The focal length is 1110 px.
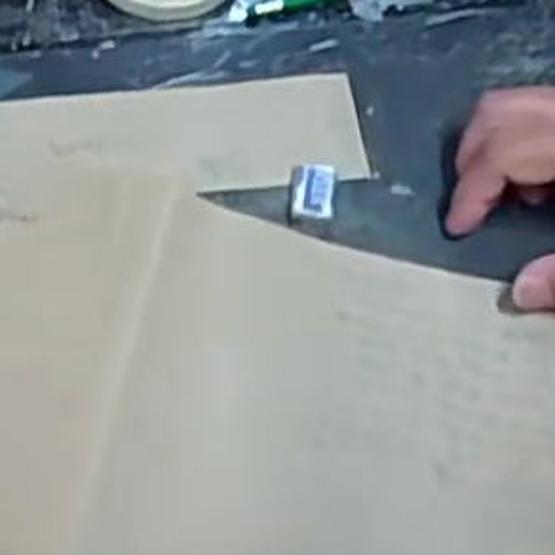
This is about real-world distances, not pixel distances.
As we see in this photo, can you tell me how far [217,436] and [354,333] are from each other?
80 mm

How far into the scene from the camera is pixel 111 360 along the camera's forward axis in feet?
1.563

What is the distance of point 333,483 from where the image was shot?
0.473 m

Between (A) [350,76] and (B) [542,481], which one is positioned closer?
(B) [542,481]

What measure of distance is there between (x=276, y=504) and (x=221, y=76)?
214mm

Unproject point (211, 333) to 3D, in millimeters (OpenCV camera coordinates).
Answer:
(-29, 25, 492)

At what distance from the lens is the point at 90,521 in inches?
17.61

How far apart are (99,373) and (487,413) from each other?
16.7cm

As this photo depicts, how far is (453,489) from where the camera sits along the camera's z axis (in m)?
0.479

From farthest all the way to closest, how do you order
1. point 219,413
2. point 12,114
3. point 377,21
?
point 377,21 > point 12,114 > point 219,413

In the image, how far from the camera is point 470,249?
1.729ft

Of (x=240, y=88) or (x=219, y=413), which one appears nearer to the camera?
(x=219, y=413)

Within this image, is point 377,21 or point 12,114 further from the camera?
point 377,21

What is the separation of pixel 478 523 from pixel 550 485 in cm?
3.5

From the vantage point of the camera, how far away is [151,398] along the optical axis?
47.3 centimetres

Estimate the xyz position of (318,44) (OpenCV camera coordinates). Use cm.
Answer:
(2.0, -11.9, 56.9)

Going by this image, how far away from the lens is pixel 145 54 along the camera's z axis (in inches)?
22.06

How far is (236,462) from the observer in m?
0.470

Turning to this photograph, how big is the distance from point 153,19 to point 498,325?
23.8 centimetres

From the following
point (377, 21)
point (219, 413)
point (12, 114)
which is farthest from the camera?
point (377, 21)

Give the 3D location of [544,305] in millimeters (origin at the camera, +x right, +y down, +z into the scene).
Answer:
(116, 12, 509)

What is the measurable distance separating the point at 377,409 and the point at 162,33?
23.0cm

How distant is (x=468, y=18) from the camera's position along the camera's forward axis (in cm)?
59.3
